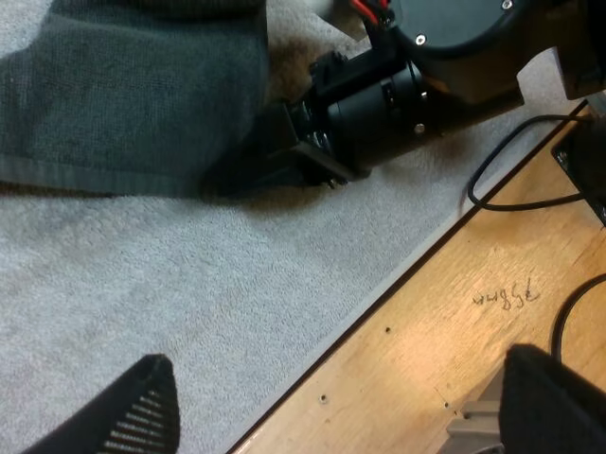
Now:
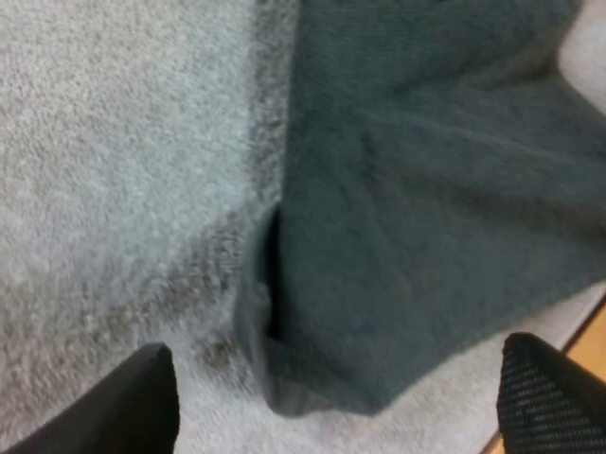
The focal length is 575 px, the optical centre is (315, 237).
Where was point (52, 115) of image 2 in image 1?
out of view
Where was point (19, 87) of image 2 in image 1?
out of view
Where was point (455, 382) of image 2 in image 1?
[317, 268]
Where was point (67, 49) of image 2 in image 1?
[3, 40]
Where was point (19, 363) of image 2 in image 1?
out of view
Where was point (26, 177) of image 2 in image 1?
out of view
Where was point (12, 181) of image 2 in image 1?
out of view
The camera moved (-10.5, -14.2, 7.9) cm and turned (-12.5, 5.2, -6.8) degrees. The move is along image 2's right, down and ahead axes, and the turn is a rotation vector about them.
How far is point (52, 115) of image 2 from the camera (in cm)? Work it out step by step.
Same point in image 1: out of view, so can't triangulate
Depth by eye ≈ 21.3 cm
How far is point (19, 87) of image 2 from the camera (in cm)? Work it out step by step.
Same point in image 1: out of view, so can't triangulate
Depth by eye ≈ 20.8 cm
